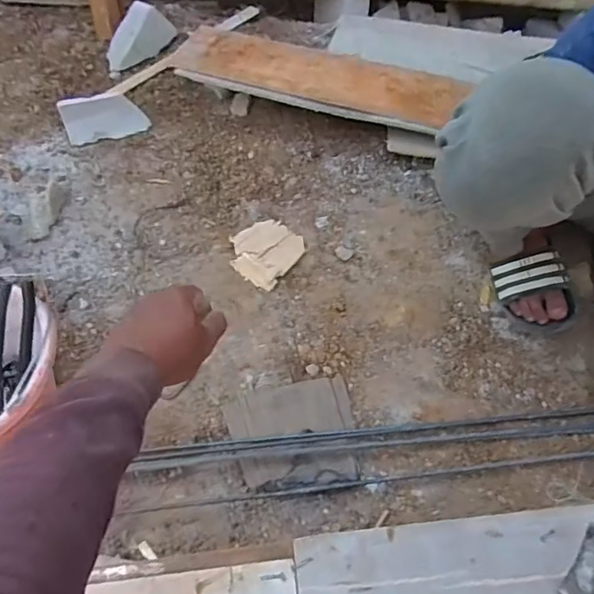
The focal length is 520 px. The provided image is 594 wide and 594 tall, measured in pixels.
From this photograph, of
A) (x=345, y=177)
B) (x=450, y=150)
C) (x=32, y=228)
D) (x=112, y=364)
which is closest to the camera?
(x=112, y=364)

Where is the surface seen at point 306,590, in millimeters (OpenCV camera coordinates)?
(10, 316, 563)

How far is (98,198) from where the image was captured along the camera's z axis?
1.00 meters

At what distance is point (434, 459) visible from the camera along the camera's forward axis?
0.74m

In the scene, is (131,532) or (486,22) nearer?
(131,532)

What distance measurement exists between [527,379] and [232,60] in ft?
2.79

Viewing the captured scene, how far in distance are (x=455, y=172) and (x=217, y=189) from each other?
59.8cm

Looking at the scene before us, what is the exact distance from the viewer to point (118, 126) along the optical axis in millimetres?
1093

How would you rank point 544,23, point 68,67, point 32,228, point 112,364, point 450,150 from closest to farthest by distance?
point 112,364, point 450,150, point 32,228, point 68,67, point 544,23

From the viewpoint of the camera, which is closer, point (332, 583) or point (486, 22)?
point (332, 583)

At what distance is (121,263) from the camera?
0.94m

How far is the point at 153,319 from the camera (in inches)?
17.94

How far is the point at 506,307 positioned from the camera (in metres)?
0.88

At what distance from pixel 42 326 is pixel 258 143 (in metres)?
0.61

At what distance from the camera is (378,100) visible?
3.584ft

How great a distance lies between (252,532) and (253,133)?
784 mm

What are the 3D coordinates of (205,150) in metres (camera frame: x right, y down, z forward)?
(-0.191, -0.307, 1.092)

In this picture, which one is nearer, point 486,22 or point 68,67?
point 68,67

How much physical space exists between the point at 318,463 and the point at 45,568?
0.52m

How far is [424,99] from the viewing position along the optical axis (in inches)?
43.00

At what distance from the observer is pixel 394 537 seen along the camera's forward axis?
1.943 feet

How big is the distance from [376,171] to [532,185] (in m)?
0.60

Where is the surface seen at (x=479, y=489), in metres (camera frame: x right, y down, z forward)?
(0.249, 0.264, 0.714)
